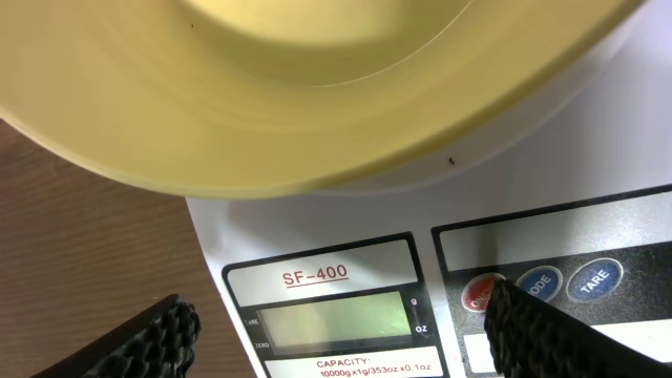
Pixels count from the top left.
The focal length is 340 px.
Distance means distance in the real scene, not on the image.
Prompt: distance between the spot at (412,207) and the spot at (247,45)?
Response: 2.4 inches

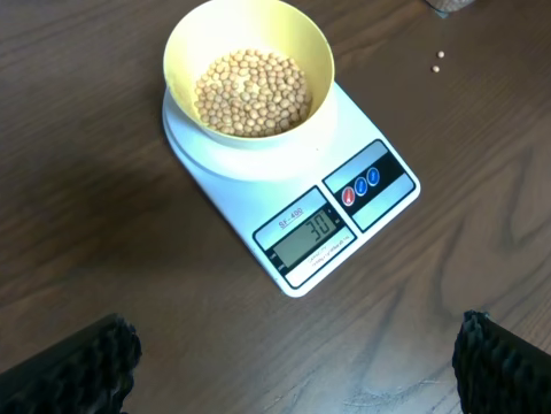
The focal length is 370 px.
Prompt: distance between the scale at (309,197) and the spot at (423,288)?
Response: 4.8 inches

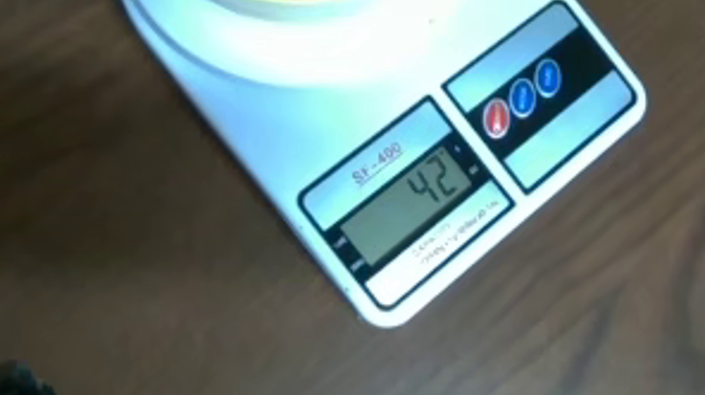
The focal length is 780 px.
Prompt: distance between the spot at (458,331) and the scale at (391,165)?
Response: 2.8 inches

